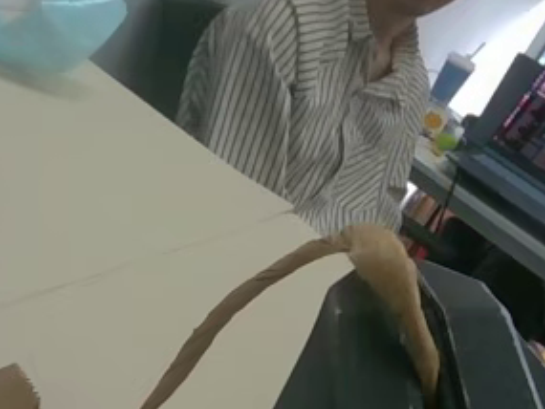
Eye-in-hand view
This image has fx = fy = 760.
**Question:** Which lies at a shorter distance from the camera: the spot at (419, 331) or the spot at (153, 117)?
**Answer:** spot at (419, 331)

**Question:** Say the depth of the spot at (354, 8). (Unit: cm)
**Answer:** 101.4

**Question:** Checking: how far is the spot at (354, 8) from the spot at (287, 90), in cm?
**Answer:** 14.7

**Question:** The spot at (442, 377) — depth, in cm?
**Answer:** 6.8

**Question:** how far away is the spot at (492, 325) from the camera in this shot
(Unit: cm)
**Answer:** 7.3

